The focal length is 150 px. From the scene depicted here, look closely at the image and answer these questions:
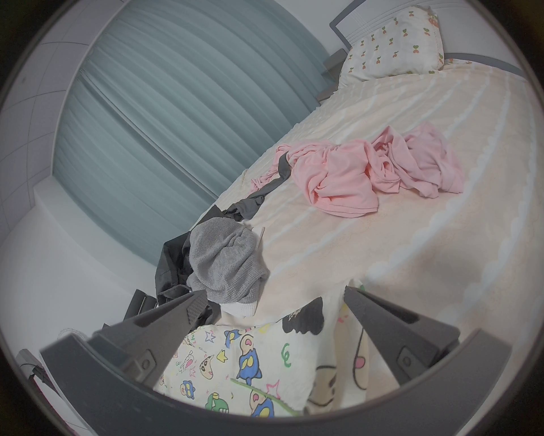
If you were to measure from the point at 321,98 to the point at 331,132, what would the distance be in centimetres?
102.3

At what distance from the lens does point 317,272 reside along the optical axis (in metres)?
0.172

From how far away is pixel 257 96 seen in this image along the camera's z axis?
0.983 m

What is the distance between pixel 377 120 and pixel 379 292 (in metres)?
0.373

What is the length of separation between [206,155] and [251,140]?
0.423 m

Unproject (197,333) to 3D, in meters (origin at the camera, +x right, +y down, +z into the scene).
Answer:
(-0.136, 0.211, 0.209)

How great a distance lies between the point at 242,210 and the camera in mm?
427

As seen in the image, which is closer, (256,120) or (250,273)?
(250,273)

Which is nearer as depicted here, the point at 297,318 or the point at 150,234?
the point at 297,318

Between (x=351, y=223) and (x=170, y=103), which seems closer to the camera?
(x=351, y=223)

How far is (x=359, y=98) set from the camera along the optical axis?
0.405 metres

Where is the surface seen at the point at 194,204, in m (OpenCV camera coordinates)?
(-0.809, -0.147, 1.425)

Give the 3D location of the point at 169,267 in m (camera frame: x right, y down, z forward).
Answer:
(-0.254, 0.123, 0.309)

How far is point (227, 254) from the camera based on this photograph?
27.9cm

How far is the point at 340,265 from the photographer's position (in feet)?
0.515

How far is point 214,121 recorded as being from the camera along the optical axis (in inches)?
41.24

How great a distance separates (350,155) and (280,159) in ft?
0.801

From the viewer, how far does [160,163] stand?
114.6 cm

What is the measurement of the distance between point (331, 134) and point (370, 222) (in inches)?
13.31

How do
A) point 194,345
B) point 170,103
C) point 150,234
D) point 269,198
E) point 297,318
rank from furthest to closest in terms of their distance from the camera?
point 150,234, point 170,103, point 269,198, point 194,345, point 297,318

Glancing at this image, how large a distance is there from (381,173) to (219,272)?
28.9 cm

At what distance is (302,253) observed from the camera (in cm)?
20.8

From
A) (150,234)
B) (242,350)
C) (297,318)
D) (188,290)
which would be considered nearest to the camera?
(297,318)
